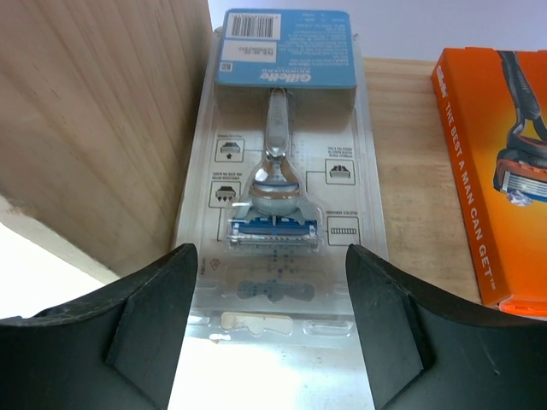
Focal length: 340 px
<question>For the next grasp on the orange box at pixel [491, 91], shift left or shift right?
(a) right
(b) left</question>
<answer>(a) right</answer>
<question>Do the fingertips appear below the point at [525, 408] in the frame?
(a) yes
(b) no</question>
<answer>(b) no</answer>
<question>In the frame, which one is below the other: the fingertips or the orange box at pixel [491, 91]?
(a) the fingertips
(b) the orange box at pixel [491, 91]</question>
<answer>(a) the fingertips</answer>
